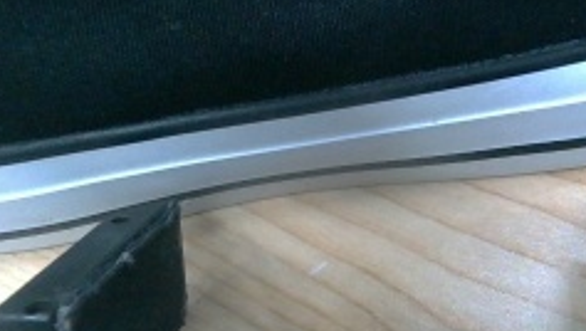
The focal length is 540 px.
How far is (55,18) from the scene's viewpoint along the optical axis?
8.2 centimetres

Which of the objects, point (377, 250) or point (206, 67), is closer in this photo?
point (206, 67)

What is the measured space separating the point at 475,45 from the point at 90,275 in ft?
0.214

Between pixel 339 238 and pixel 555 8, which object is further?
pixel 339 238

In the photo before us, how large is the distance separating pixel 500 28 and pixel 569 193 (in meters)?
0.043

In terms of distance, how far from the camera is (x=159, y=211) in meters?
0.092

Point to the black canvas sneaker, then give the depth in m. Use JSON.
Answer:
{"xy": [322, 48], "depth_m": 0.084}

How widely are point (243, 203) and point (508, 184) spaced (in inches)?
2.18

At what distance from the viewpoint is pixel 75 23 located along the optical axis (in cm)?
8.2

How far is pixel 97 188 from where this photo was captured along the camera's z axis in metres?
0.095

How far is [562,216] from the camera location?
0.341 ft

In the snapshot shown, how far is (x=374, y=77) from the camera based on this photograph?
0.086 metres

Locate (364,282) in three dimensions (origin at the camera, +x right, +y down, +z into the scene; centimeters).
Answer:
(1.4, 2.3, 10.2)

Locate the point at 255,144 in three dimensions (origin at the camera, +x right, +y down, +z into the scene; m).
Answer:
(-0.006, -0.003, 0.091)

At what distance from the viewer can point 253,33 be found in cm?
8.2

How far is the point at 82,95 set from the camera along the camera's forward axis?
3.37 inches

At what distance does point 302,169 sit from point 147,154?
2.6 cm
